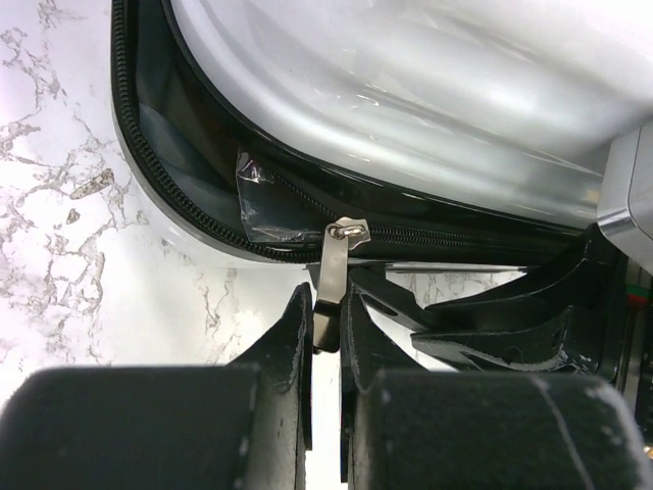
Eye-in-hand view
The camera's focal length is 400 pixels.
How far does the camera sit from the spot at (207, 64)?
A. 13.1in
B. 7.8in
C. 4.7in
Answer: C.
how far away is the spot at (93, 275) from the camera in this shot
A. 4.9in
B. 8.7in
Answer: B.
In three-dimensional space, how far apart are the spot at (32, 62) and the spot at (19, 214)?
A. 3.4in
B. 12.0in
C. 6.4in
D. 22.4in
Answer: A.
